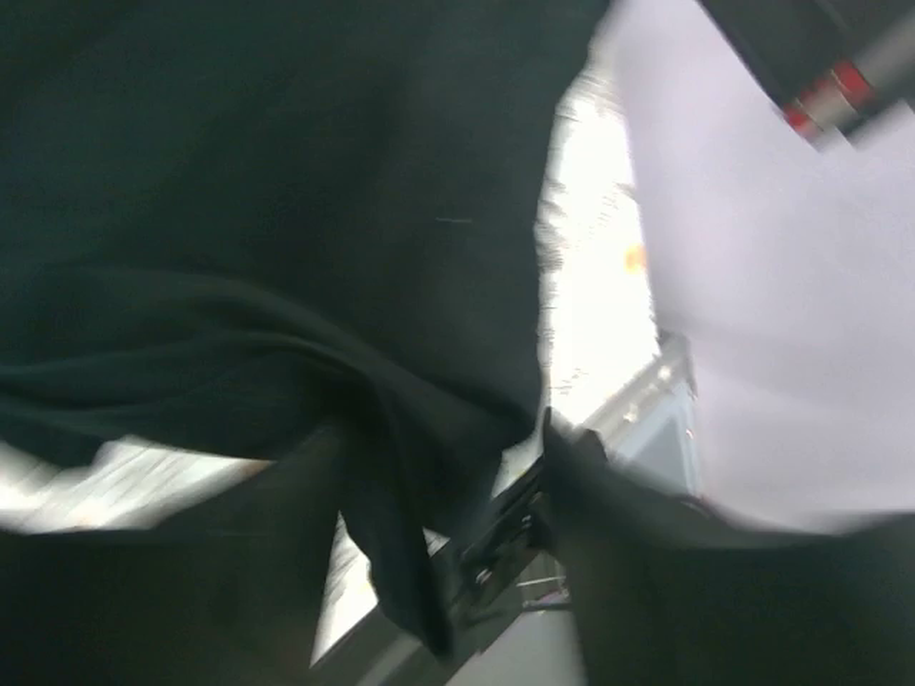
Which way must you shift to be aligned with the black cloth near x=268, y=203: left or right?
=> Left, as far as I can tell.
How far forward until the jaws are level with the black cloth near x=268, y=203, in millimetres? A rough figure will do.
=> The black cloth near x=268, y=203: 184 millimeters.
